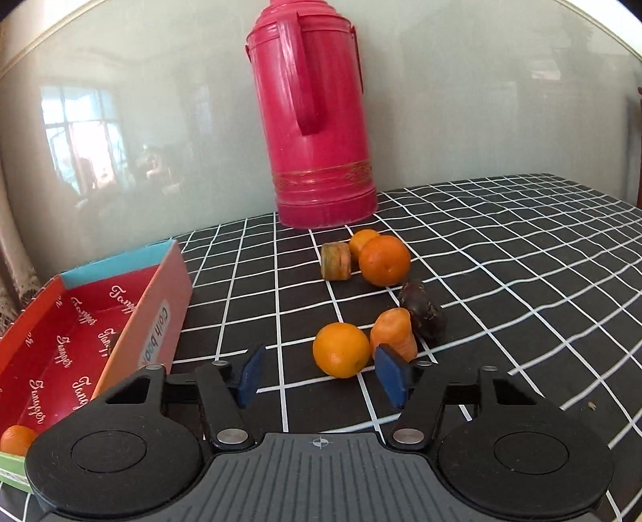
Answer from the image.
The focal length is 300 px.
Prompt: Range to the spot at (91, 274)? Answer in a sentence.
Response: From the lens, the spot at (91, 274) is about 25.9 cm away.

Prompt: What's the distance from my viewpoint to the spot at (233, 430)? Answer in a sentence.
Response: Along the camera's viewing axis, the spot at (233, 430) is 6.2 cm out.

Prompt: From the camera's point of view, is the spot at (539, 255) or the spot at (378, 86) farther away? Answer in a sentence.
Response: Depth comparison of the spot at (378, 86) and the spot at (539, 255): the farther is the spot at (378, 86).

Prompt: quick check: the spot at (230, 38) or the spot at (389, 425) closer to cam? Answer in a sentence.
Response: Of the two, the spot at (230, 38) and the spot at (389, 425), the one nearest the camera is the spot at (389, 425).

Prompt: what depth is the spot at (430, 330) at
Answer in a sentence.
Response: The distance between the lens and the spot at (430, 330) is 16.8 cm.

